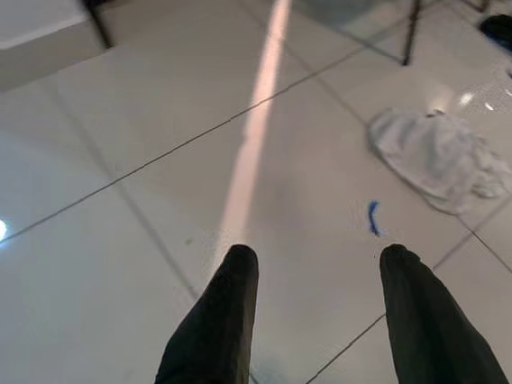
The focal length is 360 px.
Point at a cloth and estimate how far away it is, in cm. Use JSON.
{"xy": [447, 162], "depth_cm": 84.4}
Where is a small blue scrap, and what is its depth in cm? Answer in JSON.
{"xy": [373, 227], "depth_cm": 80.5}
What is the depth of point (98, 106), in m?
0.857
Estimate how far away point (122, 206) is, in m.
0.765
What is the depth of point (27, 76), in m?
0.852
